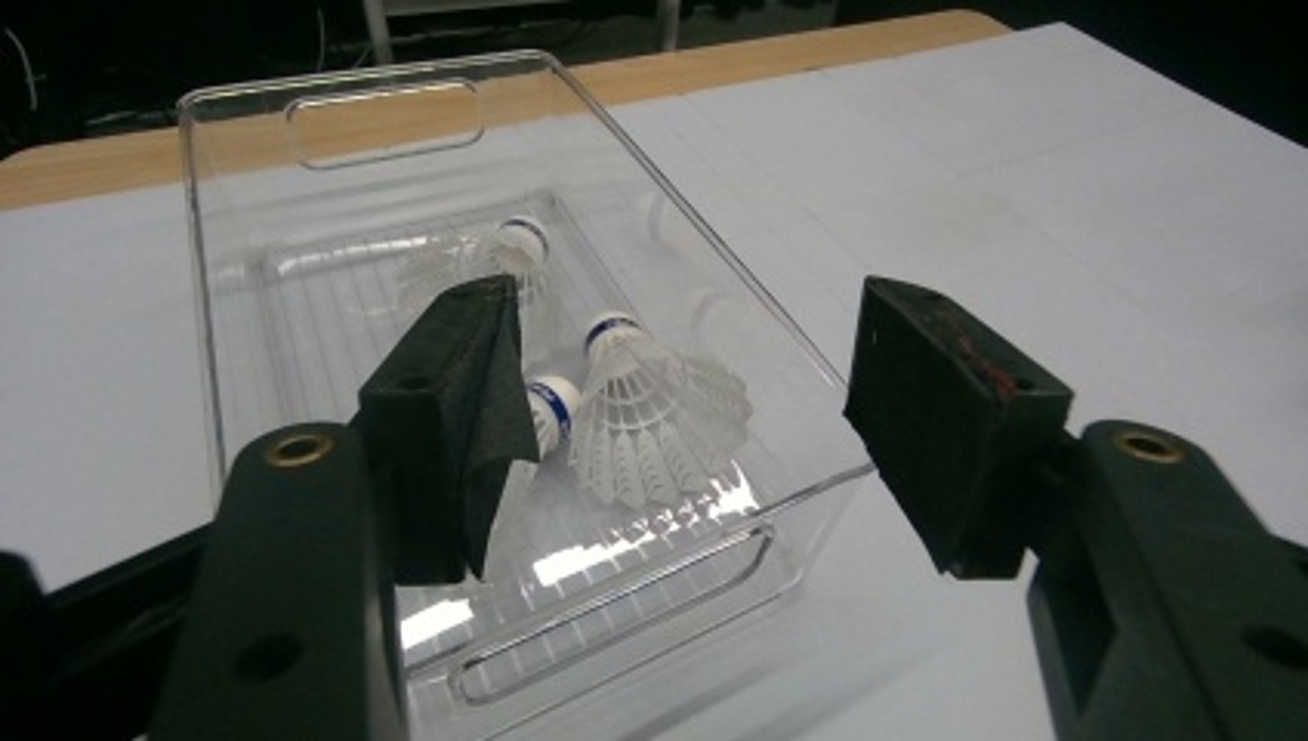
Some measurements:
depth at the feathery white shuttlecock at 664,409: 10 inches
